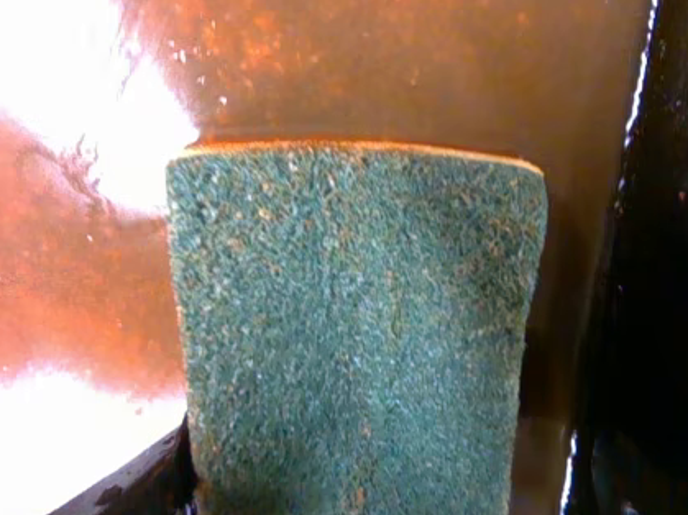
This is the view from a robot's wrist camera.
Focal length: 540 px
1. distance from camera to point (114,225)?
10.3 centimeters
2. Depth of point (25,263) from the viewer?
10.5 centimeters
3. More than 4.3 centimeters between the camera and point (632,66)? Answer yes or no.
Yes
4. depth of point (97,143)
10.0 centimeters
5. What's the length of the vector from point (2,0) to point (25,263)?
4.5 centimeters
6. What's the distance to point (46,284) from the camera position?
10.5 centimeters
